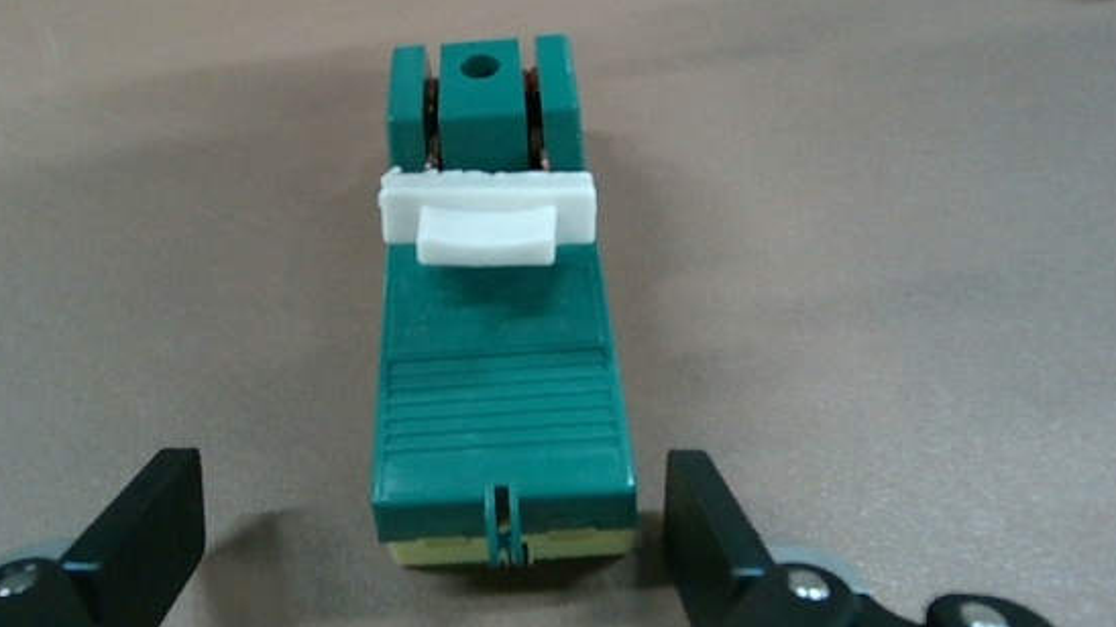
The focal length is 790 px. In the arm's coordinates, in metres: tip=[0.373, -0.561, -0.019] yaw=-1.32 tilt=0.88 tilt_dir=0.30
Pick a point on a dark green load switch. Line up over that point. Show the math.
Dark green load switch: at (493, 371)
Where the gripper would land: (435, 496)
Offset right in the picture: about 0.016 m
Offset up in the picture: about 0.005 m
Picture right, in the arm's axes = (cos(yaw), sin(yaw)) = (cos(-1.32), sin(-1.32)) = (0.248, -0.969)
Picture up, in the arm's axes = (-sin(yaw), cos(yaw)) = (0.969, 0.248)
Move = offset right * picture right + offset up * picture up = 0.016 * (0.248, -0.969) + 0.005 * (0.969, 0.248) = (0.009, -0.014) m
Goal = tip + move = (0.373, -0.561) + (0.009, -0.014) = (0.382, -0.575) m
Length of the move = sqrt(0.009^2 + (-0.014)^2) = 0.017 m
Lined up already (within 0.02 m)? 0.017 < 0.02, so yes
